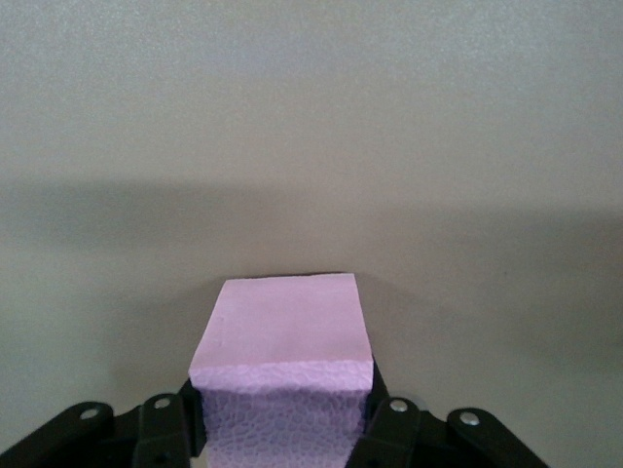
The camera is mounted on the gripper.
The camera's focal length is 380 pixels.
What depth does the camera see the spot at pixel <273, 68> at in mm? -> 152
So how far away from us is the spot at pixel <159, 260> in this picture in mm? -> 181
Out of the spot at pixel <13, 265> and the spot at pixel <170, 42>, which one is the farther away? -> spot at pixel <13, 265>
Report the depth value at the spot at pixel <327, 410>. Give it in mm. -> 127
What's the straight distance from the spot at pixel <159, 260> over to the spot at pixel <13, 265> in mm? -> 75
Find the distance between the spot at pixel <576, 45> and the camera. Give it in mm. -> 145
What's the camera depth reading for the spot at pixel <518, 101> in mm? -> 152
